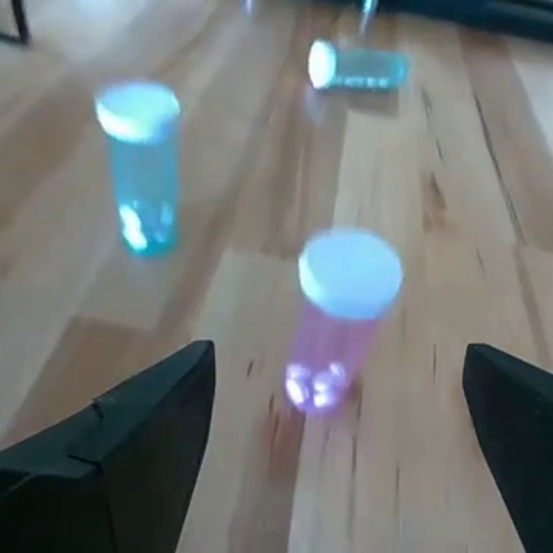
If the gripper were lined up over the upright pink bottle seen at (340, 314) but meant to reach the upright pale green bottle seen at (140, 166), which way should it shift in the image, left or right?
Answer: Left
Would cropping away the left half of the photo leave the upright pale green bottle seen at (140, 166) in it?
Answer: No
